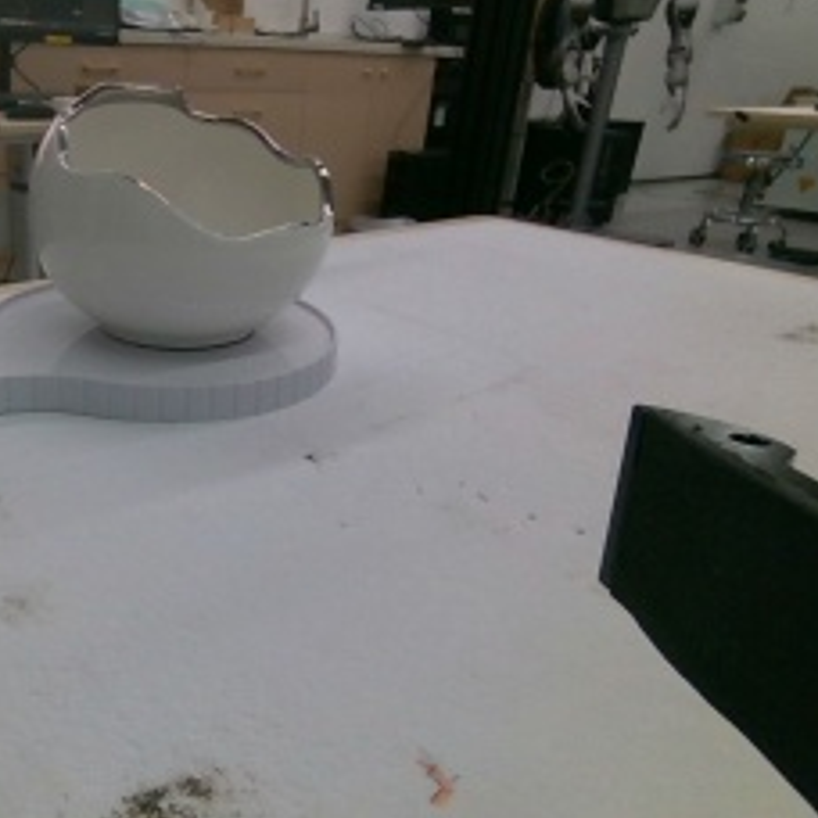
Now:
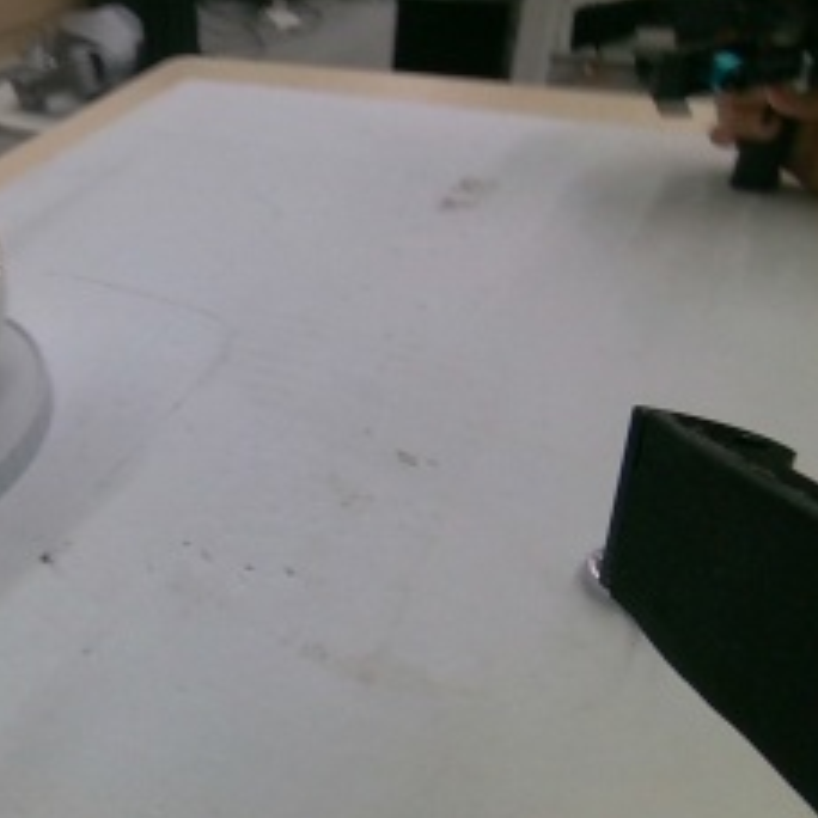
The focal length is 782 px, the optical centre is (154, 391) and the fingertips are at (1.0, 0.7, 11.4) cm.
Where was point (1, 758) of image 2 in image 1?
[243, 569]
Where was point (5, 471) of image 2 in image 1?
[286, 387]
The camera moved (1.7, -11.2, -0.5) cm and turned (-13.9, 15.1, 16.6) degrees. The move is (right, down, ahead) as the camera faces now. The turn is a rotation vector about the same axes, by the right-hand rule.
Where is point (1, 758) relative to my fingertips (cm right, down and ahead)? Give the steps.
Match in image 1: (243, 569)
Lens distortion: small
Corrected for the turn = (243, 569) rotated by (13.9, -15.1, -16.6) degrees = (57, 375)
Shift in y = 375 - 758 = -383 px
Pixels from centre = 375 - 391 = -16 px
Depth = (focal length · move down - pixels from centre · move ahead) / shift = (782 · (-11.2) - (-16) · (-0.5)) / (-383) = (-8758.4 - 8) / (-383) = -8766.4 / (-383) = 22.9 cm
Right of the camera = (x - centre x) · depth / focal length = (1 - 154) · 22.9 / 782 = -4.5 cm
Down from the camera = (y - centre y) · depth / focal length = (758 - 391) · 22.9 / 782 = 10.7 cm
From the fingertips = (right, down, depth) - fingertips = (-4.5, 10.7, 22.9) - (1.0, 0.7, 11.4) = (-5.5, 10.0, 11.5) cm
Would the fingertips close on that exact spot? no
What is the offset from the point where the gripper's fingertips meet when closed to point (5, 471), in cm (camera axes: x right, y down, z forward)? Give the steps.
Match in image 1: (286, 387)
Lens distortion: small
Corrected for the turn = (286, 387) rotated by (13.9, -15.1, -16.6) degrees = (46, 187)
Shift in y = 187 - 471 = -284 px
Pixels from centre = 187 - 391 = -204 px
Depth = (focal length · move down - pixels from centre · move ahead) / shift = (782 · (-11.2) - (-204) · (-0.5)) / (-284) = (-8758.4 - 102) / (-284) = -8860.4 / (-284) = 31.2 cm
Right of the camera = (x - centre x) · depth / focal length = (5 - 154) · 31.2 / 782 = -5.9 cm
Down from the camera = (y - centre y) · depth / focal length = (471 - 391) · 31.2 / 782 = 3.2 cm
From the fingertips = (right, down, depth) - fingertips = (-5.9, 3.2, 31.2) - (1.0, 0.7, 11.4) = (-6.9, 2.5, 19.8) cm
Would the fingertips close on that exact spot? no
